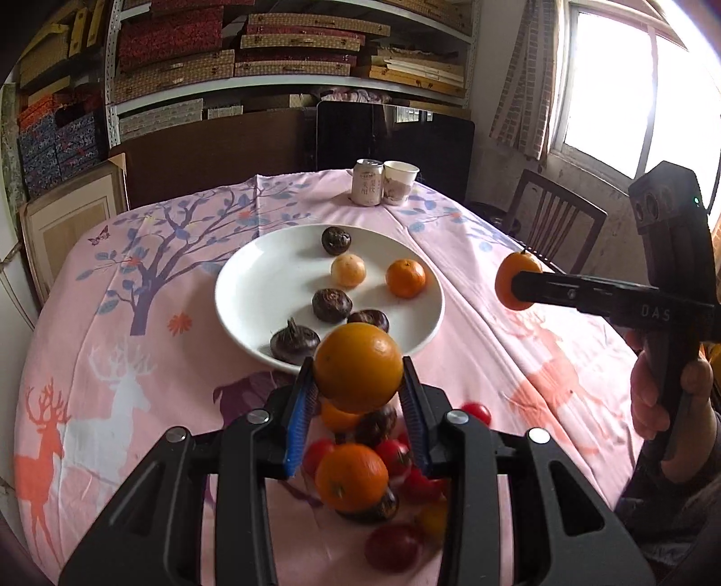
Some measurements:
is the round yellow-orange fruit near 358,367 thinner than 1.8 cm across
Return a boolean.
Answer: False
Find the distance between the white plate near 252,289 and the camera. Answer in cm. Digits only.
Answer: 31.3
